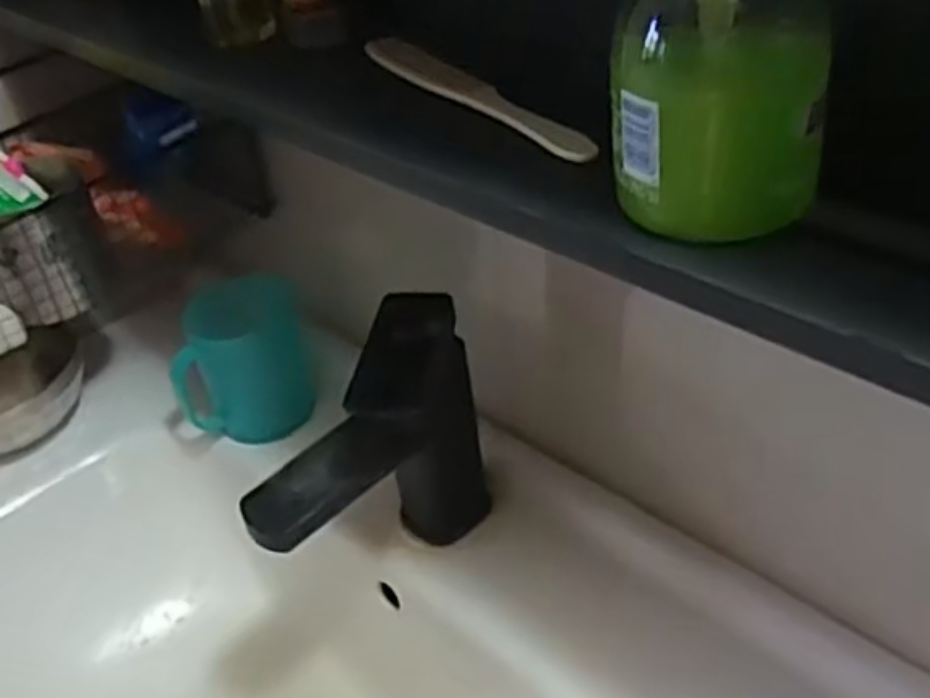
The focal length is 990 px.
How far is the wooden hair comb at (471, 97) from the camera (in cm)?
46.6
